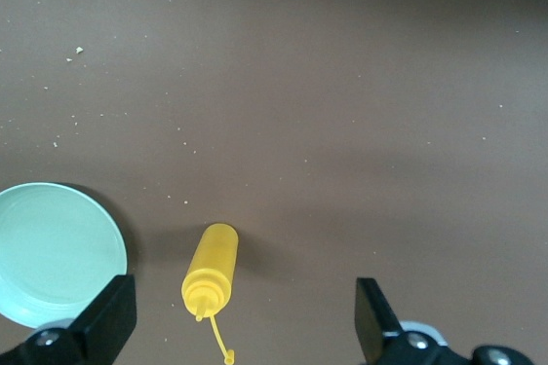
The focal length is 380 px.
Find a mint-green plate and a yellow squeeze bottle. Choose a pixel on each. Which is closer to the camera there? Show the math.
Mint-green plate: at (45, 248), depth ≈ 49.2 cm
Yellow squeeze bottle: at (206, 288), depth ≈ 35.4 cm
Compare the depths: 35.4 < 49.2
Answer: yellow squeeze bottle
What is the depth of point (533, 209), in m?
0.505
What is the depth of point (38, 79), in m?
0.462
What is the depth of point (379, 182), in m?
0.493
